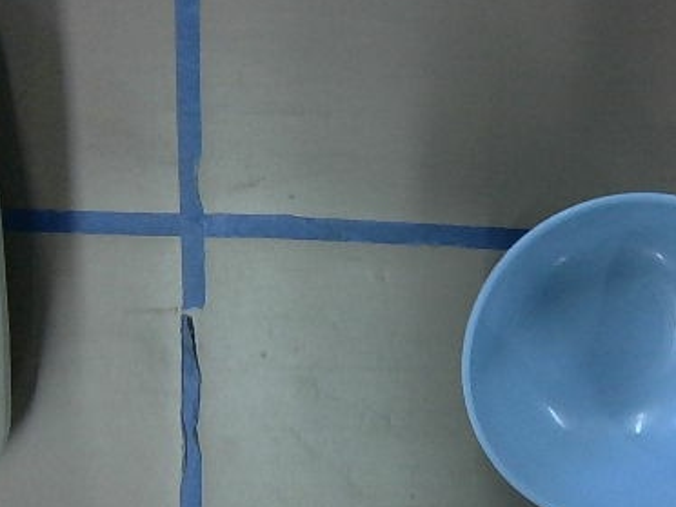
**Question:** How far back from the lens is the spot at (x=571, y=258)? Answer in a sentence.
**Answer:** In camera coordinates, the spot at (x=571, y=258) has a depth of 36 cm.

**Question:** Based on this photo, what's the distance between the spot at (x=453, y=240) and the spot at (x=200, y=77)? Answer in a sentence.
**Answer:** The straight-line distance between the spot at (x=453, y=240) and the spot at (x=200, y=77) is 13 cm.

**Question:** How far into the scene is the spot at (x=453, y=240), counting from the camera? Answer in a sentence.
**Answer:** From the lens, the spot at (x=453, y=240) is about 37 cm away.

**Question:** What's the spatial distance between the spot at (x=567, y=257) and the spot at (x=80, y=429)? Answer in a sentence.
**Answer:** Measured in 3D, the distance from the spot at (x=567, y=257) to the spot at (x=80, y=429) is 24 cm.

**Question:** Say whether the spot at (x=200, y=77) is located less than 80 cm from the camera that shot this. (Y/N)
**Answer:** Y

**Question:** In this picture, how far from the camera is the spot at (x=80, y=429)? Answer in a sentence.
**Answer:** The spot at (x=80, y=429) appears at a camera distance of 40 cm.

